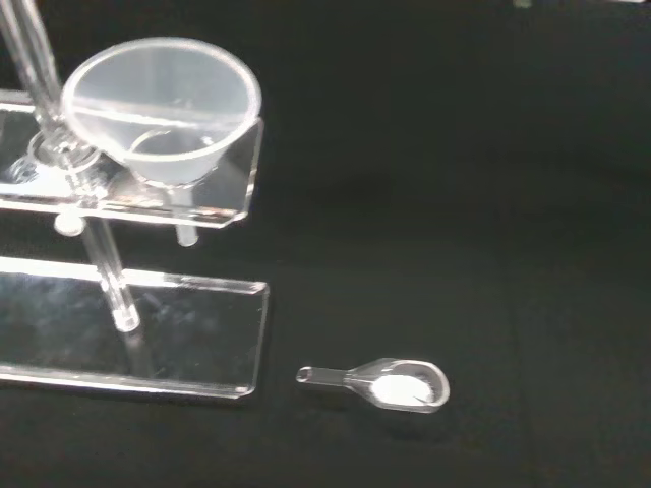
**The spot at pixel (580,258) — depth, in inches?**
Estimated at 21.3 in.

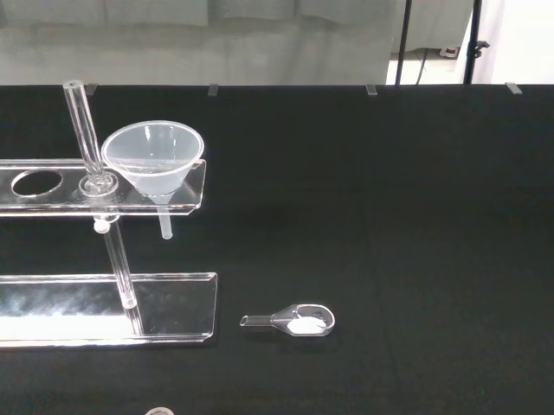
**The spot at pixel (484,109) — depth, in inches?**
Estimated at 38.6 in.

